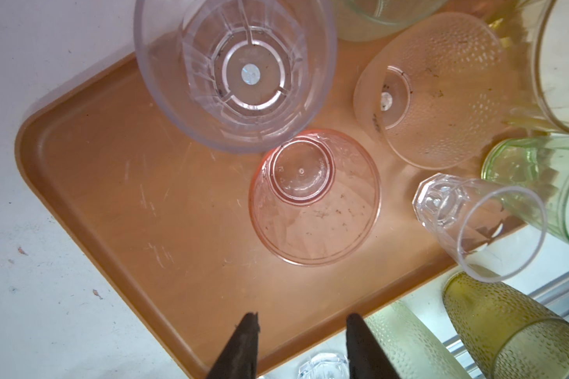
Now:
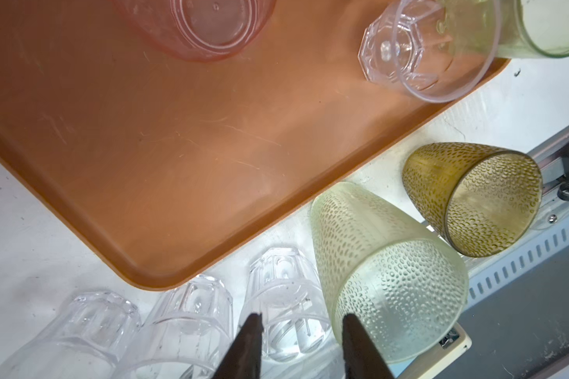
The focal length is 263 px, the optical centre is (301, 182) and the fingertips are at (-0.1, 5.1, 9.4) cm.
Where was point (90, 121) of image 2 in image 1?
[185, 250]
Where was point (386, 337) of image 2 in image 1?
out of view
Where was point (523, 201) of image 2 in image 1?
[564, 353]
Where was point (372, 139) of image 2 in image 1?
[420, 267]
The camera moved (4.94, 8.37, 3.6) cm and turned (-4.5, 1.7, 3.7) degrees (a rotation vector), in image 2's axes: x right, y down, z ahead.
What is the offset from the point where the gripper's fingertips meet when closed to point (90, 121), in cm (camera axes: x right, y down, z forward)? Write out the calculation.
In image 1: (185, 250)
Lens distortion: small, but non-square pixels can throw off triangulation
Depth by eye ≈ 18.8 cm
Right of the camera ≈ -15.1 cm
Down from the camera ≈ -4.1 cm
From the fingertips = (right, down, depth) − fingertips = (-15.1, -4.1, 18.8) − (-0.1, 5.1, 9.4) = (-15.0, -9.2, 9.4) cm
Between the fingers? no
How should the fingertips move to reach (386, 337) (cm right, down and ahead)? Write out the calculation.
In image 1: out of view, so can't triangulate
Depth by eye ≈ 16.0 cm
Right of the camera ≈ 5.2 cm
Down from the camera ≈ 8.8 cm
From the fingertips = (right, down, depth) − fingertips = (5.2, 8.8, 16.0) − (-0.1, 5.1, 9.4) = (5.3, 3.7, 6.6) cm
Between the fingers? no
